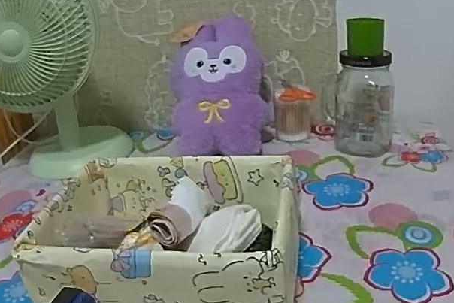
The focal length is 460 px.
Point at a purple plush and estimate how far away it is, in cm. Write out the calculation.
Pixel: (219, 116)
Edges: (171, 87), (259, 84)
Size in the image = sqrt((259 - 171)^2 + (87 - 84)^2) = 88 px
Physical size: about 12.9 cm
Depth = focal length * physical size / size in the image = 460 * 12.9 / 88 = 67.4 cm
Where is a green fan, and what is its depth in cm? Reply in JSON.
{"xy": [22, 17], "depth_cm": 48.5}
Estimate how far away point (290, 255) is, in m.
0.335
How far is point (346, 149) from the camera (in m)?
0.652
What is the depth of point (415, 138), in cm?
69.1
